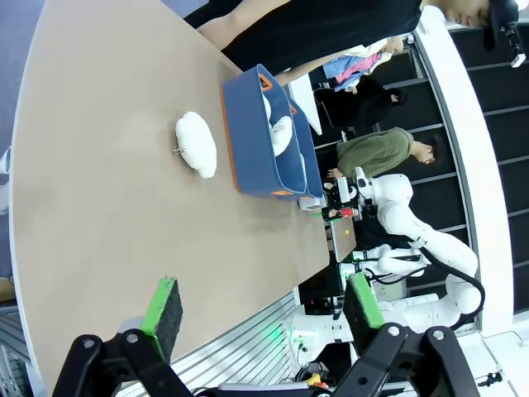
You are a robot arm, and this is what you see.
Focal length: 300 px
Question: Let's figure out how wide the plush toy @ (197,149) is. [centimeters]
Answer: 8 centimeters

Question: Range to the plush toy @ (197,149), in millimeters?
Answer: 447 millimeters

